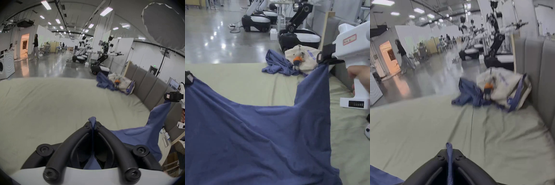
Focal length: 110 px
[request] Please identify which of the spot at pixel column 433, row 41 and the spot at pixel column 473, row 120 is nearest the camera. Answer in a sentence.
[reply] Between the spot at pixel column 433, row 41 and the spot at pixel column 473, row 120, the one more in the foreground is the spot at pixel column 473, row 120.
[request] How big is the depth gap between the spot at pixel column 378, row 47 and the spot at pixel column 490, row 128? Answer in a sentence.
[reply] Relative to the spot at pixel column 490, row 128, the spot at pixel column 378, row 47 is further back by 487.5 centimetres.
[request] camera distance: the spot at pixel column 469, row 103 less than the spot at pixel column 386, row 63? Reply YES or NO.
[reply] YES
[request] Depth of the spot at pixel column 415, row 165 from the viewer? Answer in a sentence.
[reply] The z-distance from the camera to the spot at pixel column 415, row 165 is 35.2 centimetres.
